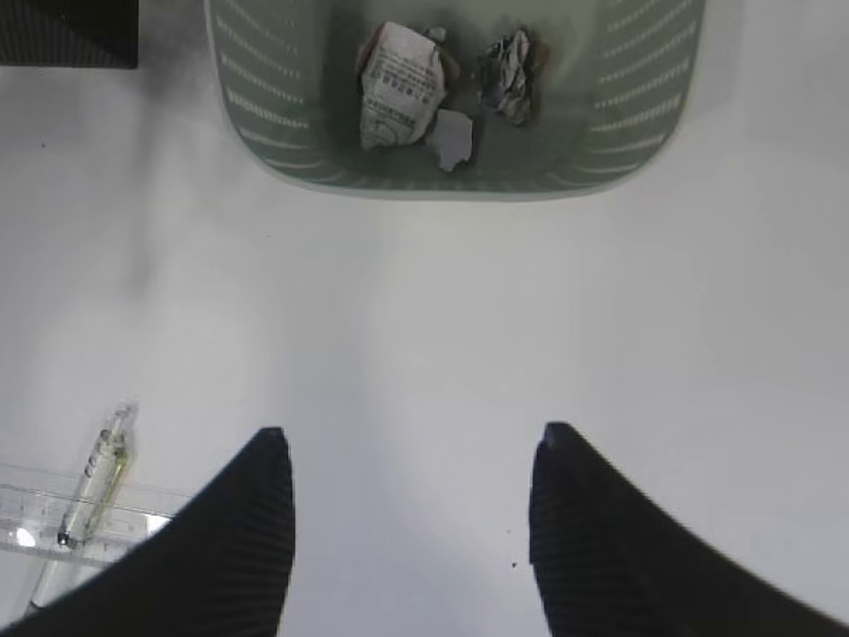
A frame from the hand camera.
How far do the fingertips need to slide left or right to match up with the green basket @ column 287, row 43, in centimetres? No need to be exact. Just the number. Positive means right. -4
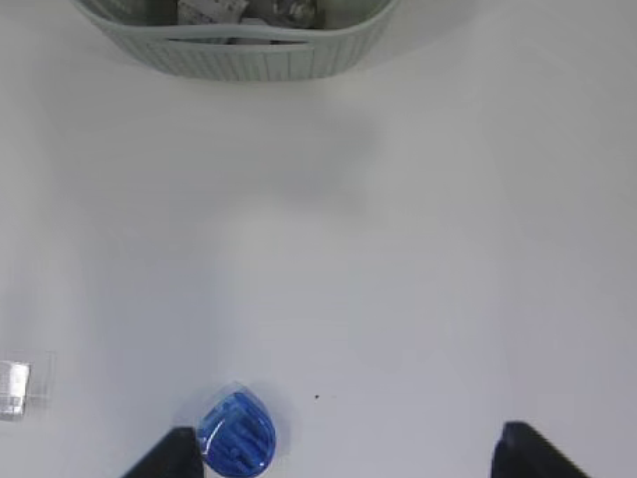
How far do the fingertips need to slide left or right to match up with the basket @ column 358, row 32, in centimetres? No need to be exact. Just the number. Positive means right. 1
